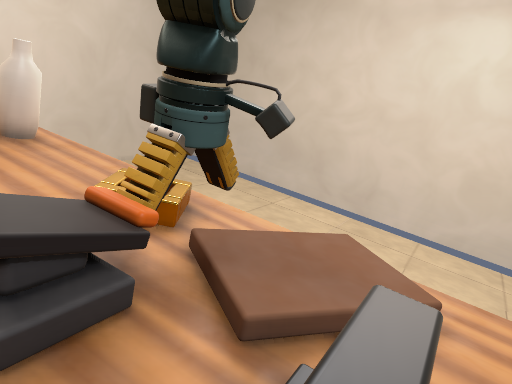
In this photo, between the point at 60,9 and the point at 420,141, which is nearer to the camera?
the point at 60,9

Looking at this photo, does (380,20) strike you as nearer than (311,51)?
Yes

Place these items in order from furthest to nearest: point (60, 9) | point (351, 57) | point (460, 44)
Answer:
point (351, 57)
point (460, 44)
point (60, 9)

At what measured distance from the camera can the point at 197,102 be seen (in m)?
0.333

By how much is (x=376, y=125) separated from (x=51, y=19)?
266.0cm

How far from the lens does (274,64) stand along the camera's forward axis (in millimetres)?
3852

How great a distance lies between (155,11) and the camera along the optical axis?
3.407 metres

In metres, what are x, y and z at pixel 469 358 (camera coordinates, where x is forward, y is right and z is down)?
(0.316, 0.173, 0.135)

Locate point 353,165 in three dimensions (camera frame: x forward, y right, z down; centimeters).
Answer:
(359.2, 90.1, -24.5)

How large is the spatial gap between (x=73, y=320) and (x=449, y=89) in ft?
11.318

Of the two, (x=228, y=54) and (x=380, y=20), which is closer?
(x=228, y=54)

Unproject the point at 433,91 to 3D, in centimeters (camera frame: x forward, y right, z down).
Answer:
(318.0, 145.2, -82.2)

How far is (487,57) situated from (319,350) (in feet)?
11.104

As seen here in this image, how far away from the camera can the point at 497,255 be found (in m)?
3.108

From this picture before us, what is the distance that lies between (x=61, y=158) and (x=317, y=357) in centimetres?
49.3

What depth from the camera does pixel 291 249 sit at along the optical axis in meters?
0.393

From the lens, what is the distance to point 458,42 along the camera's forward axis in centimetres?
304.7

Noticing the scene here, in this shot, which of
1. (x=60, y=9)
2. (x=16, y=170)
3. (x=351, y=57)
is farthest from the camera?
(x=351, y=57)

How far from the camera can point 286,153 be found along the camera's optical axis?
391.6 cm

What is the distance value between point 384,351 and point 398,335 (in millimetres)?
16

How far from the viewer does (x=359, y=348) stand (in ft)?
0.478

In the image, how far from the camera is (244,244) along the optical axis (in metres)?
0.380

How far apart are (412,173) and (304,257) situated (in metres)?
3.243
